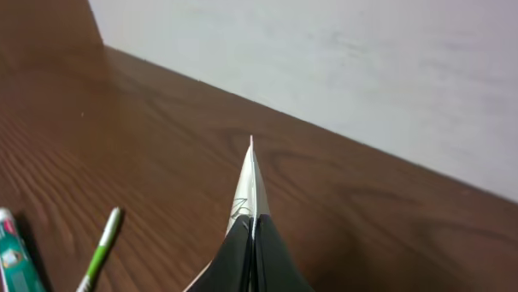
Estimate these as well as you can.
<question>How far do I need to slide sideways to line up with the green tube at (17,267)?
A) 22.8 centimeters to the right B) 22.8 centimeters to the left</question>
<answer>B</answer>
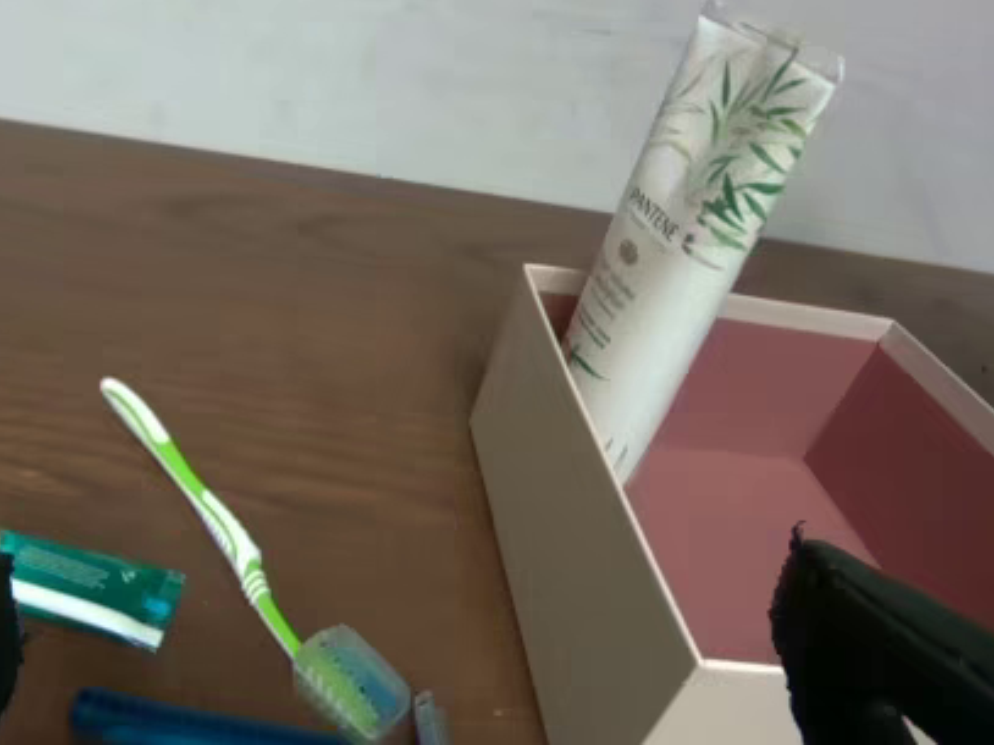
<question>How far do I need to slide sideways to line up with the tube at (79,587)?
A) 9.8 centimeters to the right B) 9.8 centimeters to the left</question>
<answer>B</answer>
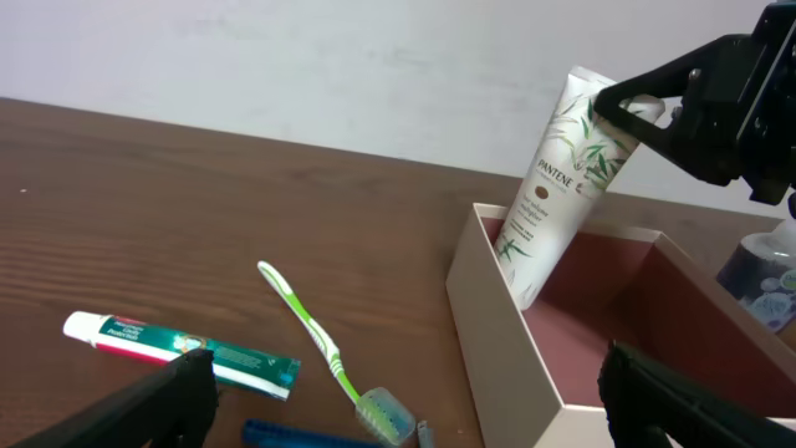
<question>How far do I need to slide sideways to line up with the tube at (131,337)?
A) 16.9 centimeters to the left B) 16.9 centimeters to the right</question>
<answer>A</answer>
